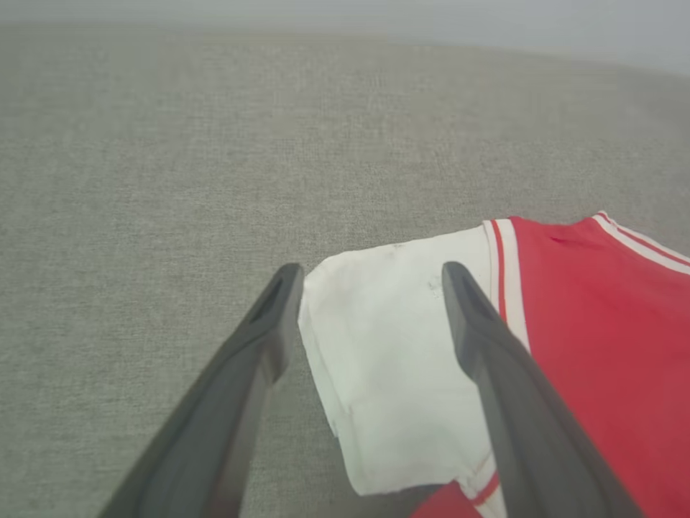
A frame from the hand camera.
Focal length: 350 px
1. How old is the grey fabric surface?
I can't tell its age from a photo.
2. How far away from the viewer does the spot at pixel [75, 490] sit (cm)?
approx. 16.0 centimetres
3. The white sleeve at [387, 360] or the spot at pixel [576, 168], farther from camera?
the spot at pixel [576, 168]
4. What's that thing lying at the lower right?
A red and white shirt
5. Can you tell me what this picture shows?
Two grey gripper fingers reach over a red shirt with a white sleeve and striped trim, lying on a grey woven surface.
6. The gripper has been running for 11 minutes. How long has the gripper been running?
It has been running for 11 minutes.
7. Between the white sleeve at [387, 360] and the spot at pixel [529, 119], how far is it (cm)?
approx. 23.2 centimetres
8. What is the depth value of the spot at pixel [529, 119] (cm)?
approx. 27.4 centimetres
